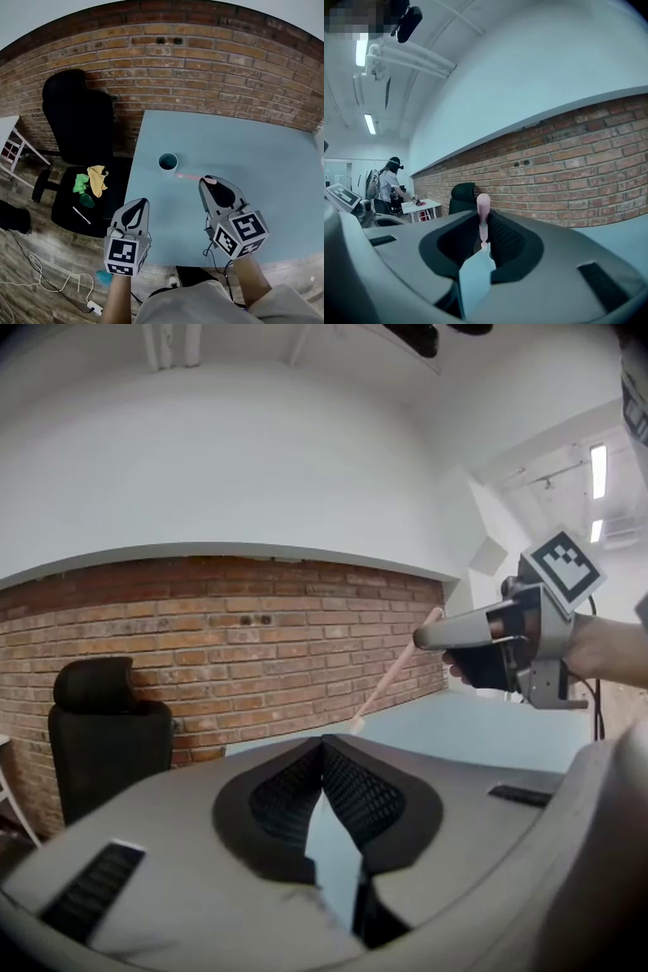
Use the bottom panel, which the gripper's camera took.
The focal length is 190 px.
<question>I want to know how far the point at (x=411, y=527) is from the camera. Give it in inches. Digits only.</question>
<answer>31</answer>
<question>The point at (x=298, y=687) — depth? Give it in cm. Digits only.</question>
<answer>70</answer>
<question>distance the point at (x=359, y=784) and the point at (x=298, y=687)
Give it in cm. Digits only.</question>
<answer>65</answer>
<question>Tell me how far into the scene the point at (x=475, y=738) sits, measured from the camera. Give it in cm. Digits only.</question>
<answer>53</answer>
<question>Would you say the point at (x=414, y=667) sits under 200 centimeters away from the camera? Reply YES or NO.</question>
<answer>YES.</answer>
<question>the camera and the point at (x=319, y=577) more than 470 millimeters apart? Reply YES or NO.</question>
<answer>YES.</answer>
